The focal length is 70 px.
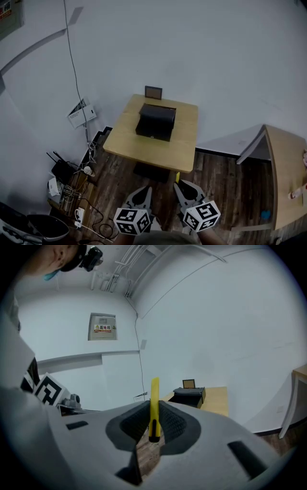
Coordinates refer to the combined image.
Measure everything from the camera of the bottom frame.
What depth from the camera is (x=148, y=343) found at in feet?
4.12

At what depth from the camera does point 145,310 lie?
1197 mm

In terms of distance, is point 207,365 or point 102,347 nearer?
point 207,365

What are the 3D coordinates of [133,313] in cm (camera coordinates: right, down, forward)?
(-45.1, -114.5, 135.0)

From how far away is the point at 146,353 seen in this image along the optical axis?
1306 millimetres

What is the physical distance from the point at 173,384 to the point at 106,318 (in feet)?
5.15

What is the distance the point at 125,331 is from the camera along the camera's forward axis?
1.19 metres

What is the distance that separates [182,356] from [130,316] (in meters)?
1.33

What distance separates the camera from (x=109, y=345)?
0.98 meters

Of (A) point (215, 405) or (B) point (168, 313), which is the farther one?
(B) point (168, 313)

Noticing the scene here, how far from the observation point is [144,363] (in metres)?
1.34

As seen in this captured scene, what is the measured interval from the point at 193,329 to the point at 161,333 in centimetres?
46.8

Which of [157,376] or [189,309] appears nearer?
[189,309]

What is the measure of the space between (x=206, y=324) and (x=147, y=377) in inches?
47.31

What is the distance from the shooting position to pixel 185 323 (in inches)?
28.69

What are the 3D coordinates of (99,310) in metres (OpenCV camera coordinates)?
(-0.964, -0.975, 0.906)

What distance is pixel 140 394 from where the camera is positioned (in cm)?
121.7
